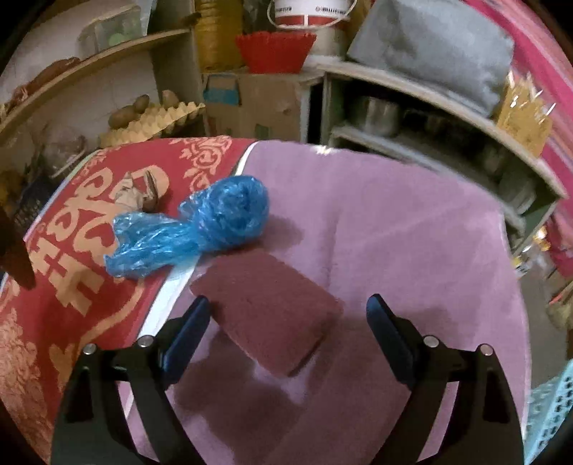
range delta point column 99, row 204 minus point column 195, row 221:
6.4 cm
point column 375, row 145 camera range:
56.0 cm
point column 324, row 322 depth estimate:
11.6 cm
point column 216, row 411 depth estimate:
9.0 cm
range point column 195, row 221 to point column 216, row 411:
11.9 cm
